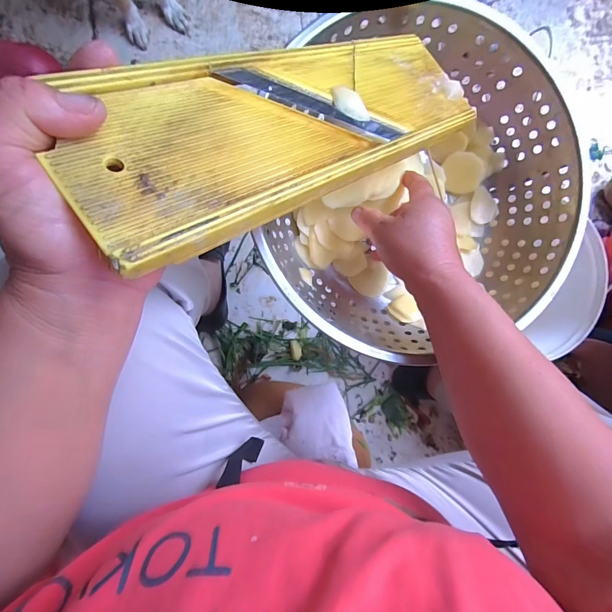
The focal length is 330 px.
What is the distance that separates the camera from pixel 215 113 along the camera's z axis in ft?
0.622

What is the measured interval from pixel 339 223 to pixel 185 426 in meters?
0.257

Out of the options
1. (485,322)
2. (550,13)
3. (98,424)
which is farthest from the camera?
(550,13)

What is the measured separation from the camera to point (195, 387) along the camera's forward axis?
28.6cm

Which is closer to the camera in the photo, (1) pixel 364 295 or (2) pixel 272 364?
(1) pixel 364 295

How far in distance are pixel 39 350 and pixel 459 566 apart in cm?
22.3

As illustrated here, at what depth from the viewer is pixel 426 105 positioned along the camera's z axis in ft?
0.938

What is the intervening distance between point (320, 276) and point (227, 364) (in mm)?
367

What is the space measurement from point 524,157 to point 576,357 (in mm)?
492

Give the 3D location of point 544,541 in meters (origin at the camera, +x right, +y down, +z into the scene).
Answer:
(0.152, 0.150, 0.211)

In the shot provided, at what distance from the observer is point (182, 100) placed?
7.23 inches

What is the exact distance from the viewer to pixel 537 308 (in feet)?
1.077

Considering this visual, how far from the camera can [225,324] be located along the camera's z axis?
670mm

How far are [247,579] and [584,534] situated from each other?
0.192 meters

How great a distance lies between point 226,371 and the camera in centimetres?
66.5

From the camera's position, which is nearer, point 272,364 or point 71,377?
point 71,377

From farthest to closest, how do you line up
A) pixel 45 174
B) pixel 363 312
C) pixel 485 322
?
pixel 363 312 → pixel 485 322 → pixel 45 174

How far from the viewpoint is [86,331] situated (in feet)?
0.548

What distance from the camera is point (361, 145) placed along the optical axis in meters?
0.234

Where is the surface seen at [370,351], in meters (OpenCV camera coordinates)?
(0.060, 0.043, 0.312)

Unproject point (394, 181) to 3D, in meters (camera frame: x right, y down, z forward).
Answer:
(0.092, -0.130, 0.347)

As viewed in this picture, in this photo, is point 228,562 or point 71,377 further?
point 71,377

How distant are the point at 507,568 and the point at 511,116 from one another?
16.12 inches
